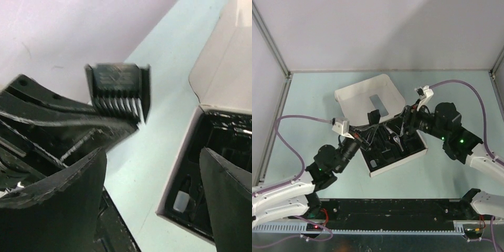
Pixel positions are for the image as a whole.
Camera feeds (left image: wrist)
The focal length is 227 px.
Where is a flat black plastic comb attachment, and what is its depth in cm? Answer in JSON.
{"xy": [119, 91], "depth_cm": 17.4}
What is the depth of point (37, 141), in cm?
20.0
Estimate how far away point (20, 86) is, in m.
0.203
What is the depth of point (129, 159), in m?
0.532
